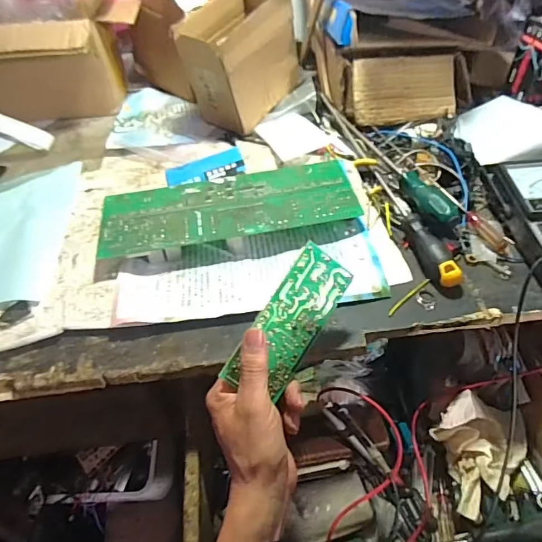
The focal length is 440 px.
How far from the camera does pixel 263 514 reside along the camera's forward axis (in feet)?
1.082

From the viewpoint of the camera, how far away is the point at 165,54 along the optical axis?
0.704 m

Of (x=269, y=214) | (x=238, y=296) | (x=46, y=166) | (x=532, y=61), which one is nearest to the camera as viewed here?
(x=238, y=296)

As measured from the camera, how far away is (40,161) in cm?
64.5

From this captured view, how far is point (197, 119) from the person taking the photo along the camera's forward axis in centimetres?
69.5

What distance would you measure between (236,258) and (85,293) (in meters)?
0.167

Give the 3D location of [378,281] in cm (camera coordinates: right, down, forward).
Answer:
(11.1, 1.1, 45.7)

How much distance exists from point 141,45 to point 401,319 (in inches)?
24.75

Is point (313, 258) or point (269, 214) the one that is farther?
point (269, 214)

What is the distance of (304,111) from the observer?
2.188 ft

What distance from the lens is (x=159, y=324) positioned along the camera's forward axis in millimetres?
436

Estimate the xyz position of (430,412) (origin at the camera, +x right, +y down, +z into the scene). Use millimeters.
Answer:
(187, 166, 517)

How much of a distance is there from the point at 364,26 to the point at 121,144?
16.48 inches

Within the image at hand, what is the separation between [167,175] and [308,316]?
335 millimetres

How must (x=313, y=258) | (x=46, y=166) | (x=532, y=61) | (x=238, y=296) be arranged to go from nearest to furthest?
1. (x=313, y=258)
2. (x=238, y=296)
3. (x=532, y=61)
4. (x=46, y=166)

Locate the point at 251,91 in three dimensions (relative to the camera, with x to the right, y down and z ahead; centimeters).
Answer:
(-2.7, -25.5, 62.9)

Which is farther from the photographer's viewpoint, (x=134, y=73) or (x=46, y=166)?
(x=134, y=73)

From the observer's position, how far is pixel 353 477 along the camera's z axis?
484 mm

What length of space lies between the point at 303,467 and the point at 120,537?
58.1 centimetres

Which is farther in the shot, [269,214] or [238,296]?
[269,214]

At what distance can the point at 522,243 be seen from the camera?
18.83 inches

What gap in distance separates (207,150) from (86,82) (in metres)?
0.236

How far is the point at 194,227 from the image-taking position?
0.493 m
